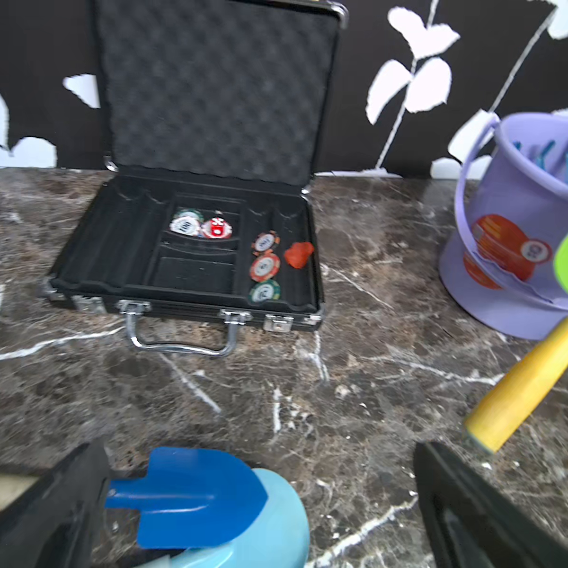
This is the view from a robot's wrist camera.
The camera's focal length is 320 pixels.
> Moving the gripper left: does that take it away from the light-blue shovel located at <279, 531>?
Yep
> the move from the light-blue shovel located at <279, 531> to the blue shovel located at <196, 502> in camera left/right, up/down, forward/back?
6.2 centimetres to the left, 1.8 centimetres up and 0.3 centimetres forward
